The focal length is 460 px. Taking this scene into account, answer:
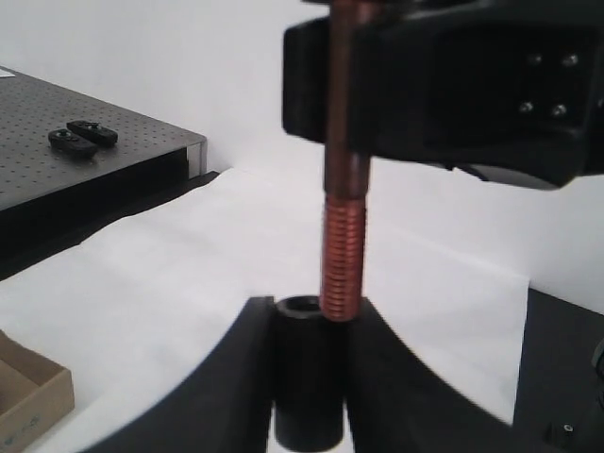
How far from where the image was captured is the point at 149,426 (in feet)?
0.214

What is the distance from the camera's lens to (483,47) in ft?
0.337

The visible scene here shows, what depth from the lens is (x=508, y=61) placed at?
0.349 feet

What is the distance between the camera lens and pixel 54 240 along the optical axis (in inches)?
25.96

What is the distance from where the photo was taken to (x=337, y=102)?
0.279 feet

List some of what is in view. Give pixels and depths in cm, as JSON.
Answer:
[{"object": "sleeve", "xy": [306, 377], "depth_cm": 10.6}, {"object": "bolt", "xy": [343, 265], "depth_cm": 9.5}]

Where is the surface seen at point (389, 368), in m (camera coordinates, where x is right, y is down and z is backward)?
(0.015, 0.028, -0.082)

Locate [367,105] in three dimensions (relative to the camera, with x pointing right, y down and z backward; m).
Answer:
(0.012, -0.018, -0.084)

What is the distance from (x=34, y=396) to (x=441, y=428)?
417mm

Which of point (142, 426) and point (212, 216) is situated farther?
point (212, 216)

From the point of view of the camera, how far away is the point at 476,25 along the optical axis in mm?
99

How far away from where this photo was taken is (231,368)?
8.2 cm

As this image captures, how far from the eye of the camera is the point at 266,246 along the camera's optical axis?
720 millimetres

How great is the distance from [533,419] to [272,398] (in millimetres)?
497

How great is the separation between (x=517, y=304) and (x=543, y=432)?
22.4 cm

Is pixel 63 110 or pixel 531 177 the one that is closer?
pixel 531 177

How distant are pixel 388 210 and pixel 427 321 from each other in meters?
0.239

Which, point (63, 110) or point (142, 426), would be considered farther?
point (63, 110)
